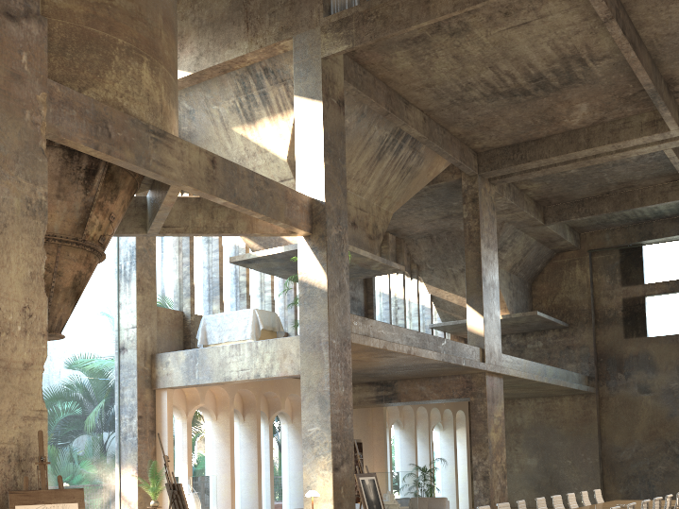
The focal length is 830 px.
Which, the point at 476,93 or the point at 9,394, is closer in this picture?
the point at 9,394

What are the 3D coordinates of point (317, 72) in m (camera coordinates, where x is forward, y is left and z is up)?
(15.30, 0.38, 3.12)

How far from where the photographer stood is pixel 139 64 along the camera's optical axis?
38.8 ft

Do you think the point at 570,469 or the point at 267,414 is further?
the point at 570,469

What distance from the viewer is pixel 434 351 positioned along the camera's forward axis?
1756 cm

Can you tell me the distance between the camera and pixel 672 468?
85.6 ft

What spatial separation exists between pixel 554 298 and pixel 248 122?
1557 centimetres

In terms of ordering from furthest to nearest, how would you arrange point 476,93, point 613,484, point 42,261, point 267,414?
point 613,484
point 267,414
point 476,93
point 42,261

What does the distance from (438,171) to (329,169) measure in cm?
695

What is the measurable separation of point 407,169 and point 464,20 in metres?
5.37

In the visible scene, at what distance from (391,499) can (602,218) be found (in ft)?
81.6

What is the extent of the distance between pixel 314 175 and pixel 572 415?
55.3ft

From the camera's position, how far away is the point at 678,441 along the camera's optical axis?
26.2 meters

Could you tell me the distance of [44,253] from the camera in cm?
866

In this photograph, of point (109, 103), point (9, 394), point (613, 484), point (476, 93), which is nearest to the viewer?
point (9, 394)

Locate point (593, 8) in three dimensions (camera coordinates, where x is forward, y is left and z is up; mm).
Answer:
(15175, -4333, 4124)

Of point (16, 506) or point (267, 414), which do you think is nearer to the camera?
point (16, 506)

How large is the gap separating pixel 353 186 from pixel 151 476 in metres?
7.91

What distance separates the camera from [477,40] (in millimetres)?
16110

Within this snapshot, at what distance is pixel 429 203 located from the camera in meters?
23.6

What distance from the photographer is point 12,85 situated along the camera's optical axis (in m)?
8.75

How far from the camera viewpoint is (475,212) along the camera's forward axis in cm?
2122

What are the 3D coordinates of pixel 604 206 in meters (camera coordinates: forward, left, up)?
(25.03, -7.78, 1.36)
